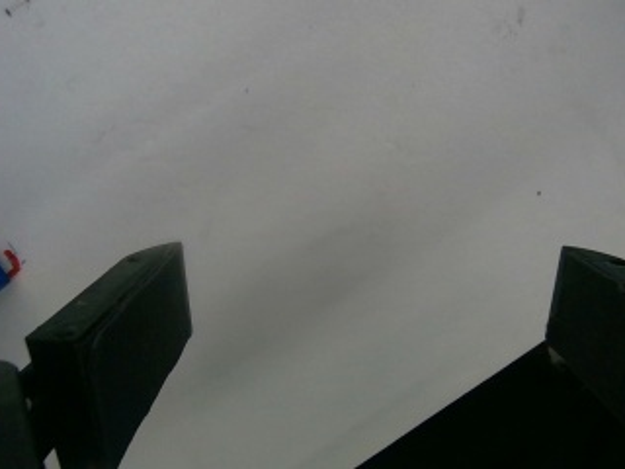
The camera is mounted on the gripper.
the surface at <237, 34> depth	16 centimeters.
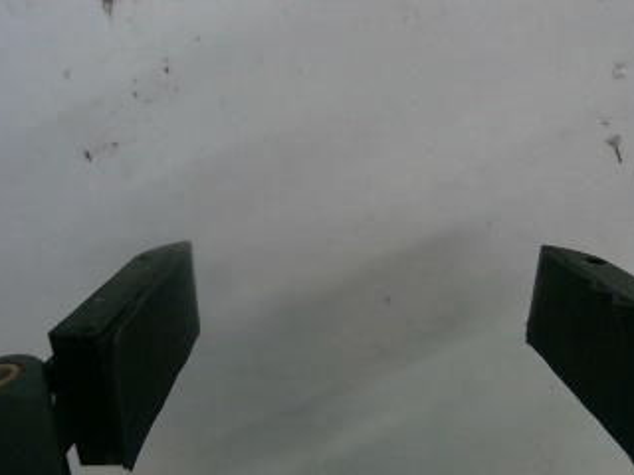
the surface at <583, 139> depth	12 centimeters.
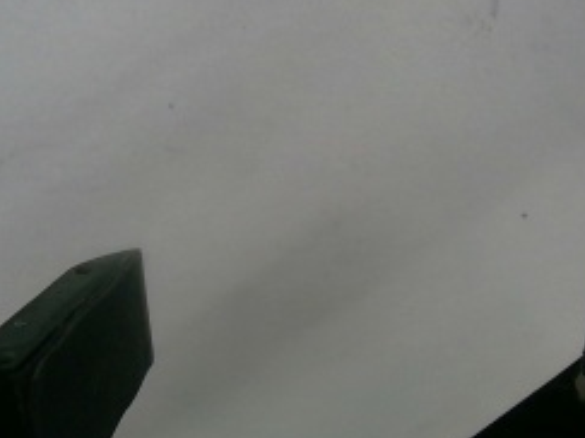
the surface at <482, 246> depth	18 centimeters.
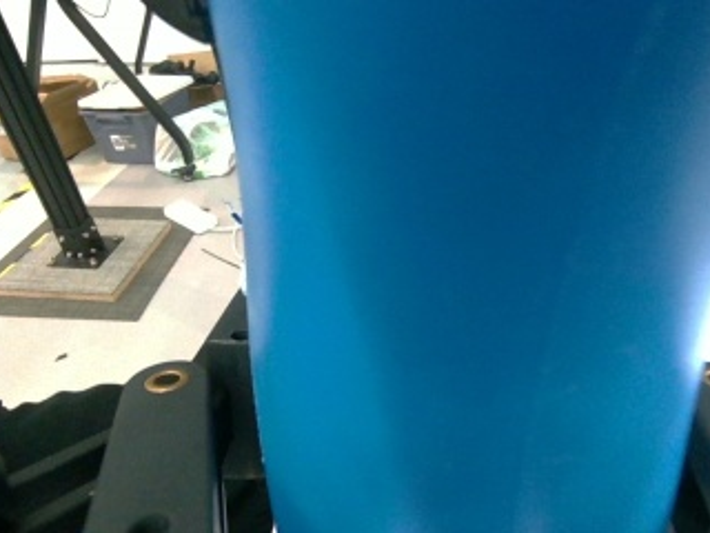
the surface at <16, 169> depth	248 centimeters.
